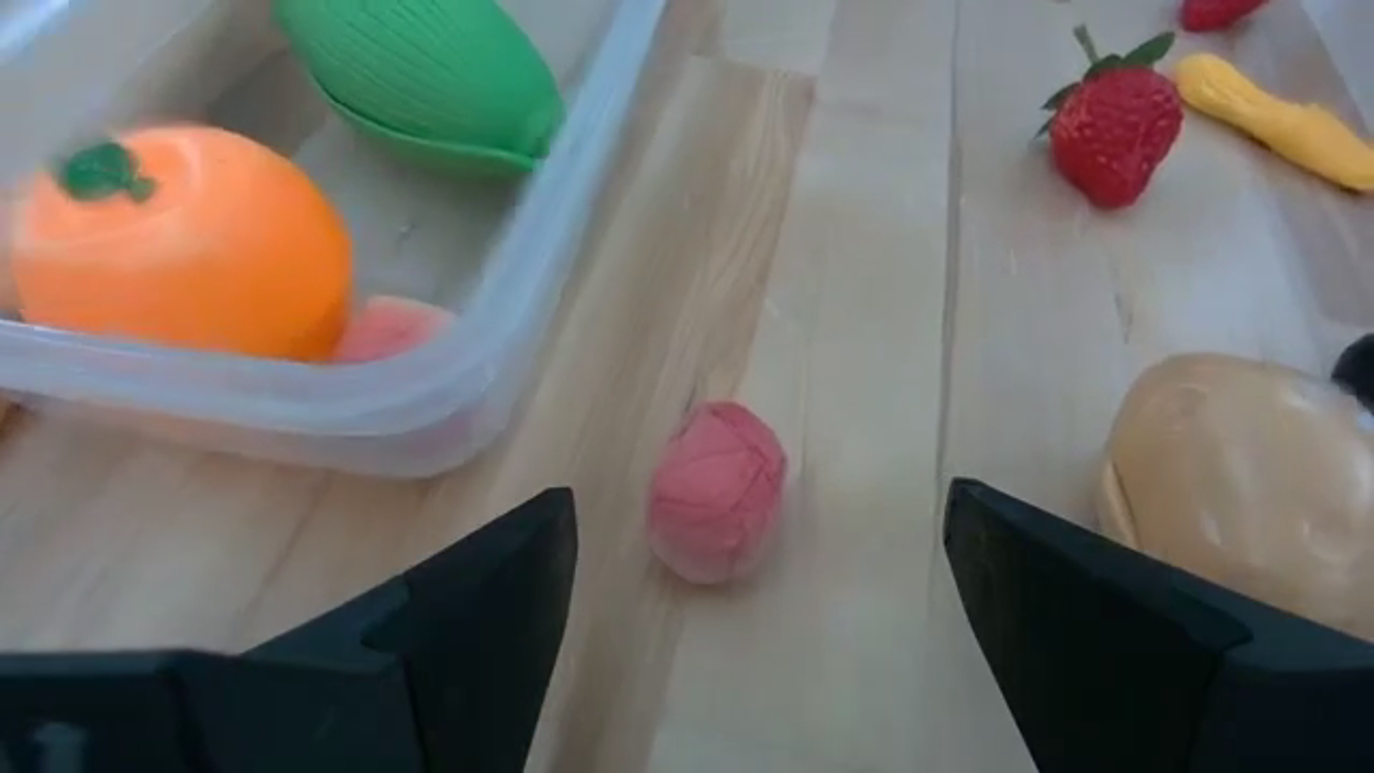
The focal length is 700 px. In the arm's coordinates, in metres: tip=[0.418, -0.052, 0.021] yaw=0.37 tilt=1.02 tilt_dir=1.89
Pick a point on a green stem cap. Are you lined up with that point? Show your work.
Green stem cap: at (99, 170)
Where the gripper would land if lowered straight down: (749, 544)
Error right in the image ≈ -0.113 m
Error up in the image ≈ 0.050 m
Image right, in the arm's axes = (cos(yaw), sin(yaw)) = (cos(0.37), sin(0.37)) = (0.932, 0.362)
Image up, in the arm's axes = (-sin(yaw), cos(yaw)) = (-0.362, 0.932)
Move = error right × image right + error up × image up = -0.113 × (0.932, 0.362) + 0.050 × (-0.362, 0.932) = (-0.123, 0.006) m
Goal = tip + move = (0.418, -0.052) + (-0.123, 0.006) = (0.295, -0.046) m
Length of the move = √((-0.123)² + 0.006²) = 0.123 m
Lined up (within 0.02 m)? 0.123 ≥ 0.02, so no
